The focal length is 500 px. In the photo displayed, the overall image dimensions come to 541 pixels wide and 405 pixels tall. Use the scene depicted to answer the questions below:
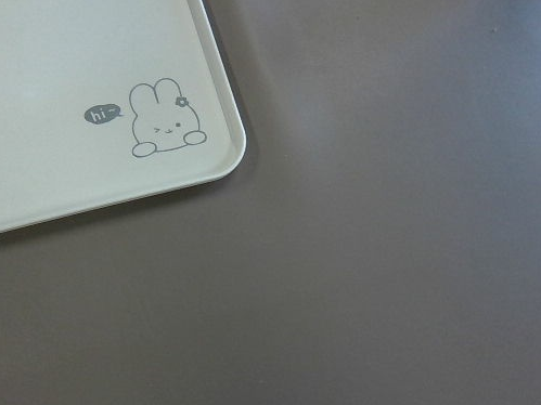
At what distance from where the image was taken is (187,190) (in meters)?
0.396

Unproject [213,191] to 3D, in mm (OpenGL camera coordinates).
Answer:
(-45, 9, -398)

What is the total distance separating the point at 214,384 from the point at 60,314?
12.1cm

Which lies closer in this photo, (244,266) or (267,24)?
(244,266)

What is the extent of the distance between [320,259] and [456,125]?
17.5cm

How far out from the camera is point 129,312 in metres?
0.362

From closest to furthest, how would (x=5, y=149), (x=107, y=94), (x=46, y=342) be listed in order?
1. (x=46, y=342)
2. (x=5, y=149)
3. (x=107, y=94)

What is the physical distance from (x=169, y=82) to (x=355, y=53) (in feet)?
0.539

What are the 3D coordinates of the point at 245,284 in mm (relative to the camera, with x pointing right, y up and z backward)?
(-19, -62, -380)

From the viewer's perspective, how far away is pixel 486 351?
388 millimetres

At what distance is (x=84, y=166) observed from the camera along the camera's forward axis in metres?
0.389

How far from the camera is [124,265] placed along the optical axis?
37.1 cm

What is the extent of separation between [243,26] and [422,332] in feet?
0.973

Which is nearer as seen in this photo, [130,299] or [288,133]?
[130,299]

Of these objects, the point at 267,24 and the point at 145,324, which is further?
the point at 267,24

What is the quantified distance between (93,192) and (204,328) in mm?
133

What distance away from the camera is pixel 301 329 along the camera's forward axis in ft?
1.230

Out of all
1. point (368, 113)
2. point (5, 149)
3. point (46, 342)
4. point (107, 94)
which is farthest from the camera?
point (368, 113)

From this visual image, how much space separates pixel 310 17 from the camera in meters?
0.458

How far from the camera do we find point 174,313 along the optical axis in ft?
1.201

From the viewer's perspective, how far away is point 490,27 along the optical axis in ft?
1.582

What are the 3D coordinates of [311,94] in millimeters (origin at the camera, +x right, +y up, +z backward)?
(35, 92, -435)

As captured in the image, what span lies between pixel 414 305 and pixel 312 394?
105 millimetres
